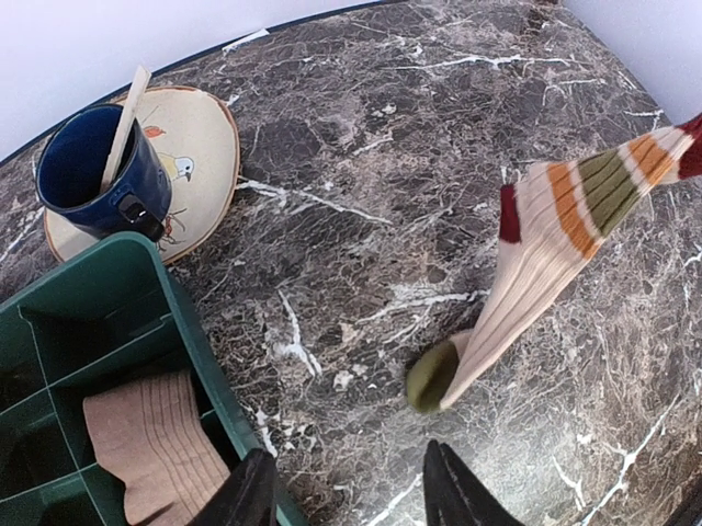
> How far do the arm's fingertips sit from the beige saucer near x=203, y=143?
approximately 0.30 m
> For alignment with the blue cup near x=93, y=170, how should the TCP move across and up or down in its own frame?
left by 0.21 m, up by 0.05 m
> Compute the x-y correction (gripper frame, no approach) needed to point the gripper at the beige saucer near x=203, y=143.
left by 0.13 m, up by 0.06 m
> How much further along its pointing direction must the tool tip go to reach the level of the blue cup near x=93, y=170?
approximately 0.21 m
